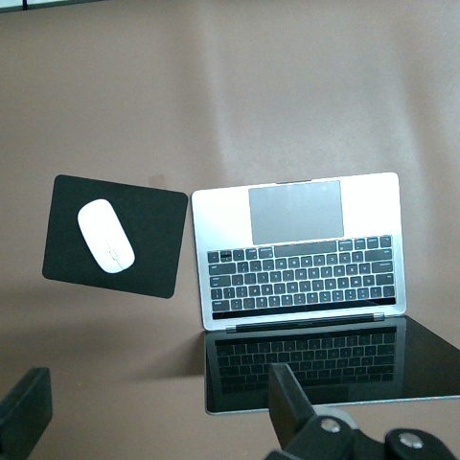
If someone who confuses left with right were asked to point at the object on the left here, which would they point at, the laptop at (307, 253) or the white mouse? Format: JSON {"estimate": "the laptop"}
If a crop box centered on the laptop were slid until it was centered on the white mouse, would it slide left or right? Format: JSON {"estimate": "left"}
